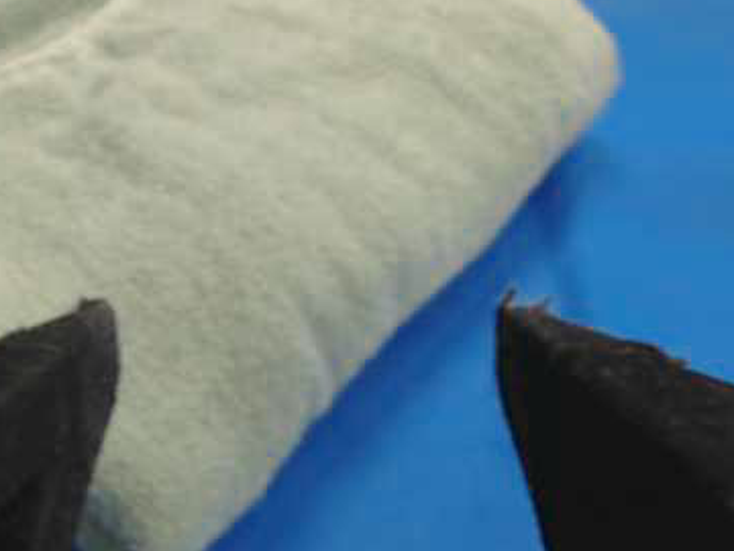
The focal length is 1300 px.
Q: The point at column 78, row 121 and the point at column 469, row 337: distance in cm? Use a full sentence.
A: In the real scene, the point at column 78, row 121 and the point at column 469, row 337 are separated by 15.0cm, point to point.
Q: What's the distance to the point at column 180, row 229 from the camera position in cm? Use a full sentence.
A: The z-distance from the camera to the point at column 180, row 229 is 38.7cm.
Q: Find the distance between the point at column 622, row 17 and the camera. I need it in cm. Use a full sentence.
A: The camera is separated from the point at column 622, row 17 by 57.0cm.
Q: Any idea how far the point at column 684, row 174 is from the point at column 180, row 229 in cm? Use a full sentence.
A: The point at column 684, row 174 and the point at column 180, row 229 are 21.5cm apart.
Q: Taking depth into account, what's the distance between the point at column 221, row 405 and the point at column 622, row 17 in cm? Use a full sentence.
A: The actual distance between the point at column 221, row 405 and the point at column 622, row 17 is close to 29.6cm.
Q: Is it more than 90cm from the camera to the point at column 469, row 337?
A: No
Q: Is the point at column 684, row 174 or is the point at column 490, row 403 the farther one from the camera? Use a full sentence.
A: Between the point at column 684, row 174 and the point at column 490, row 403, the greater distance from the camera belongs to the point at column 684, row 174.
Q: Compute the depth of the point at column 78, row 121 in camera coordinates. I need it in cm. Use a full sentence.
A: From where the picture was taken, the point at column 78, row 121 is about 41.0cm away.
